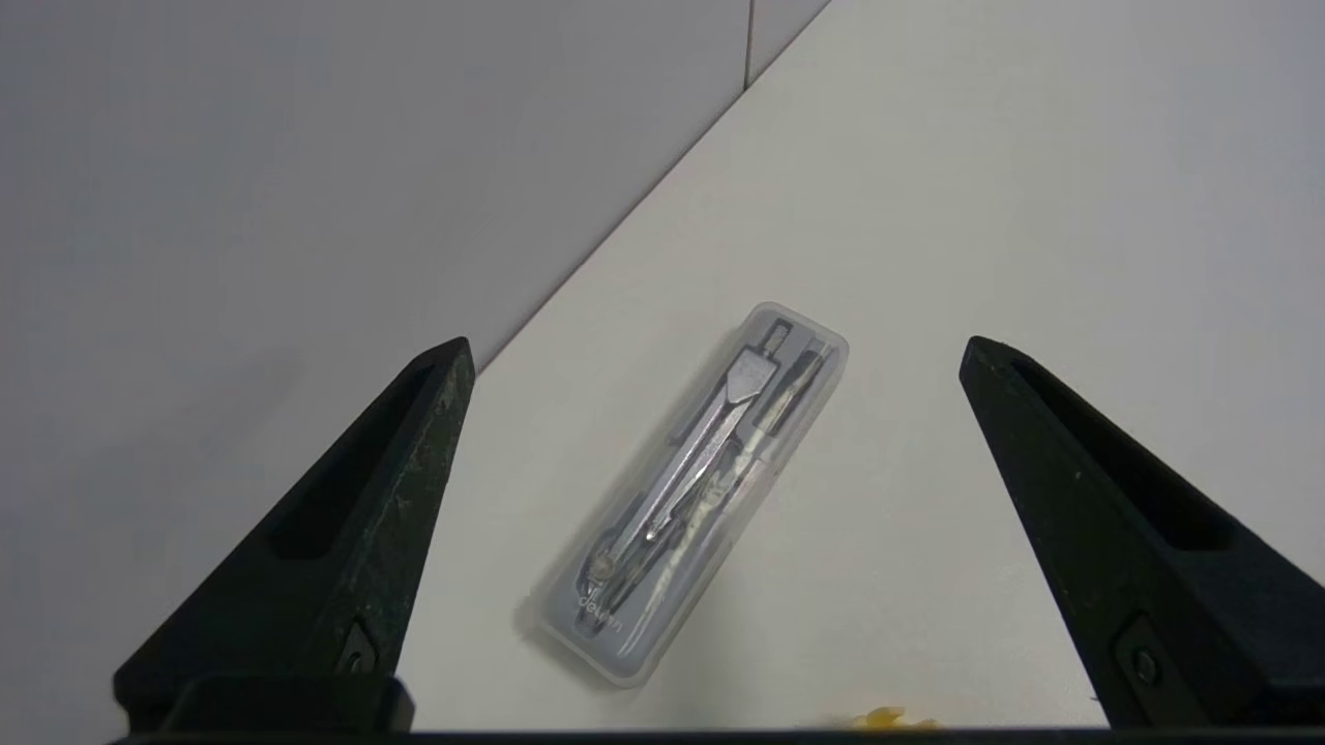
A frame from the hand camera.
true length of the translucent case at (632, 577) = 13.4 cm
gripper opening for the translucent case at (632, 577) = 3.8 cm
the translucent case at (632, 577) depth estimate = 20.7 cm
